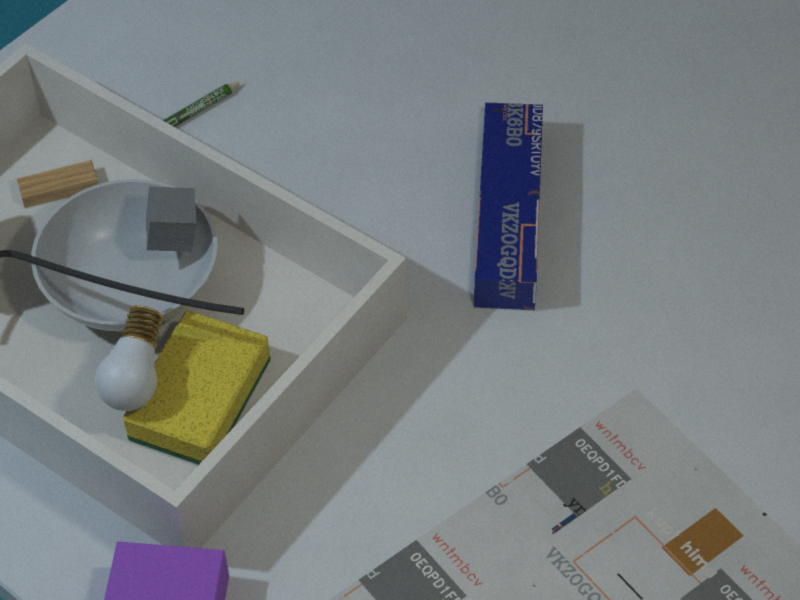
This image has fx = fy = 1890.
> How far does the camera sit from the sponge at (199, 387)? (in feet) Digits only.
4.5
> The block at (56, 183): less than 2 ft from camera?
no
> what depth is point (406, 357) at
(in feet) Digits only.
4.7
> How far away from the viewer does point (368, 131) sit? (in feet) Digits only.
5.1
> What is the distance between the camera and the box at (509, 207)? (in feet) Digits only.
4.8
